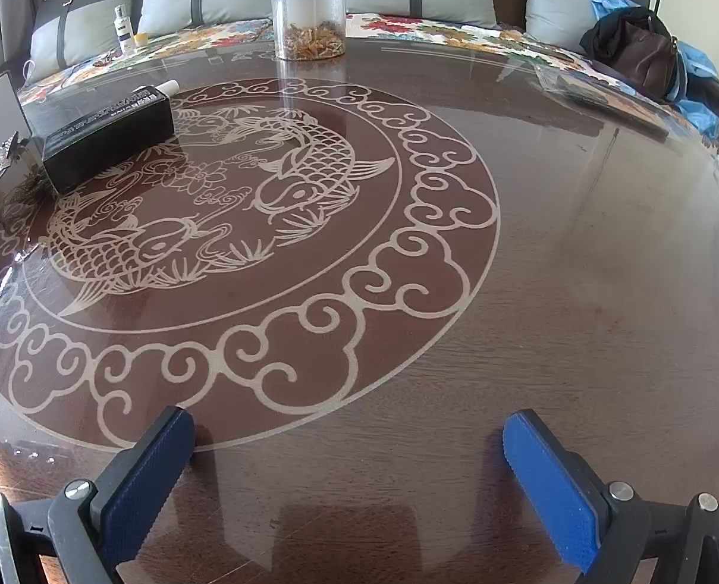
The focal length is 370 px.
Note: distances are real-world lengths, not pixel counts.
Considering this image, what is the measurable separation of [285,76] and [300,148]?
156 millimetres

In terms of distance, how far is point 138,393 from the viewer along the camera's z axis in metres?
0.114

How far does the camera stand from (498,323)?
139 millimetres

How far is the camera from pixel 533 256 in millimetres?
163

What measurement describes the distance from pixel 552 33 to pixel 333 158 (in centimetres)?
121.7

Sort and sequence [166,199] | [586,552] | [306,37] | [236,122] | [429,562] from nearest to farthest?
[586,552]
[429,562]
[166,199]
[236,122]
[306,37]

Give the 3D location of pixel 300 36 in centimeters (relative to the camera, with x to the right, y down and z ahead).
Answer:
(-6.2, -28.3, 32.9)

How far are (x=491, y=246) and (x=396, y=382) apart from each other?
0.084m

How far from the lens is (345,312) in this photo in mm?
140

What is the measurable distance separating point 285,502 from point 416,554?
0.141ft

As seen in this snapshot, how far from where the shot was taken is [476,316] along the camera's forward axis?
0.140 meters

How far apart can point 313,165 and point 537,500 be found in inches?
7.62

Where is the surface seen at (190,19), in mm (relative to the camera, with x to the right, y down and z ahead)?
(-536, -892, 848)

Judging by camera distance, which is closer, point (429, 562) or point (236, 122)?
point (429, 562)

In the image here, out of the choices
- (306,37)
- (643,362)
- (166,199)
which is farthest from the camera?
(306,37)

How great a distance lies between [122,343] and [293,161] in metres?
0.139

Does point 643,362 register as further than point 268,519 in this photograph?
Yes

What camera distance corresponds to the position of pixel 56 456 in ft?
0.307

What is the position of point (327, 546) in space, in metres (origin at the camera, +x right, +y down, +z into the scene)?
(-0.009, 0.074, 0.088)

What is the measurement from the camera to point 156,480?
78 millimetres

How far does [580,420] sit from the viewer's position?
0.113 meters

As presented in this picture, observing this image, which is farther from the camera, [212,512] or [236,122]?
[236,122]

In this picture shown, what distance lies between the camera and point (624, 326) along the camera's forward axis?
0.456 feet
